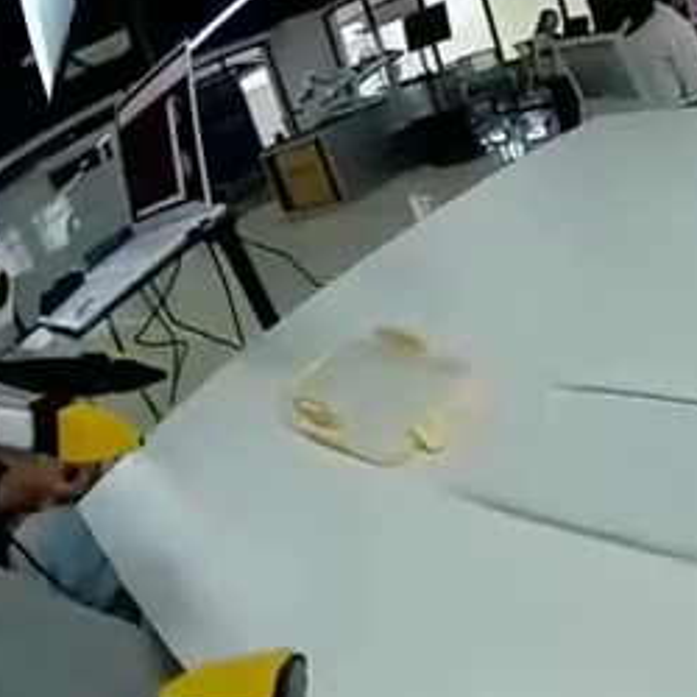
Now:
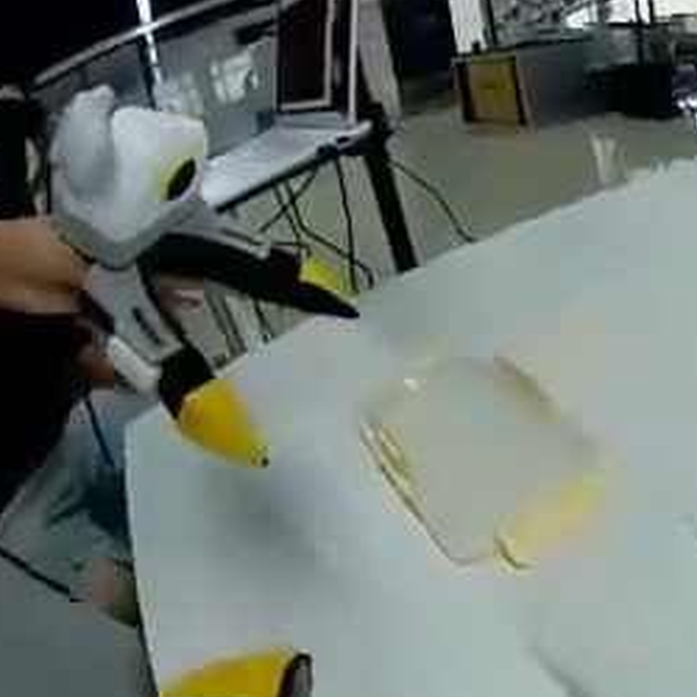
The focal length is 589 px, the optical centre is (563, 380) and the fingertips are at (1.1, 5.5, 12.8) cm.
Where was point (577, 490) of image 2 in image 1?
[464, 393]
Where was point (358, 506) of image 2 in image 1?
[296, 463]
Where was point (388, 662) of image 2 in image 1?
[354, 542]
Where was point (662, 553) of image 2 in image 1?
[539, 408]
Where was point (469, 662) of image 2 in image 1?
[416, 518]
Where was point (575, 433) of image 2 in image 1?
[452, 361]
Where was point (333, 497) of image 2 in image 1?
[276, 465]
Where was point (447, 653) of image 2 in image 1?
[398, 520]
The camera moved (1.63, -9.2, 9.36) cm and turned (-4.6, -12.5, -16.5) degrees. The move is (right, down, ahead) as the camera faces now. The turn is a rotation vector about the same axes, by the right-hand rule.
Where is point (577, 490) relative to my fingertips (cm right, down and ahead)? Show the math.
Same point in image 1: (464, 393)
Lens distortion: small
Corrected for the turn = (464, 393) rotated by (4.6, 12.5, 16.5) degrees = (599, 336)
Shift in y = 336 - 490 = -154 px
Pixels from centre = 336 - 380 = -44 px
Depth = (focal length · move down - pixels from centre · move ahead) / shift = (589 · (-9.2) - (-44) · 9.36) / (-154) = (-5418.8 - (-411.84)) / (-154) = -5006.96 / (-154) = 32.5 cm
Right of the camera = (x - centre x) · depth / focal length = (577 - 563) · 32.5 / 589 = 0.8 cm
Down from the camera = (y - centre y) · depth / focal length = (490 - 380) · 32.5 / 589 = 6.1 cm
Offset = (right, down, depth) - fingertips = (0.8, 6.1, 32.5) - (1.1, 5.5, 12.8) = (-0.3, 0.6, 19.7) cm
Is that point where the fingertips would close? no
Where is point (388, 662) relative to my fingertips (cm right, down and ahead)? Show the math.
Same point in image 1: (354, 542)
Lens distortion: too large to triangulate
Estimated depth ≈ 24.7 cm
Right of the camera ≈ -8.3 cm
Down from the camera ≈ 13.3 cm
Offset = (right, down, depth) - fingertips = (-8.3, 13.3, 24.7) - (1.1, 5.5, 12.8) = (-9.4, 7.8, 11.9) cm
Is that point where the fingertips would close? no
